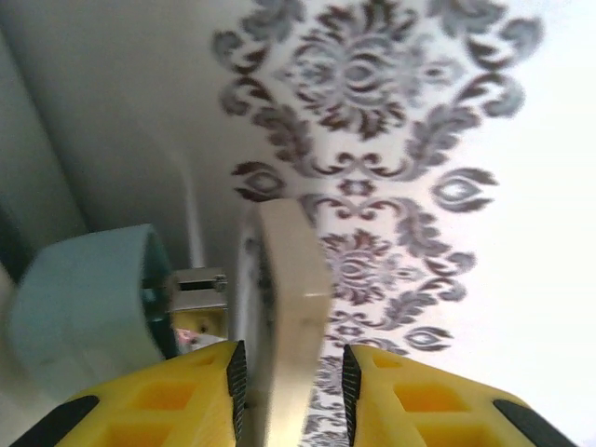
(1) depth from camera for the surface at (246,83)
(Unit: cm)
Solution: 9.0 centimetres
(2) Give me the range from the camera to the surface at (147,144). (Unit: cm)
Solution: 10.4 centimetres
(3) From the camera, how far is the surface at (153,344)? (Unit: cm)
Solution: 8.5 centimetres
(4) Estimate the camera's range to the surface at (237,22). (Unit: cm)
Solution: 8.2 centimetres
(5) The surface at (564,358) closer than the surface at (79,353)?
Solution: No
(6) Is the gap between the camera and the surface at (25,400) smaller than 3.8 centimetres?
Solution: No
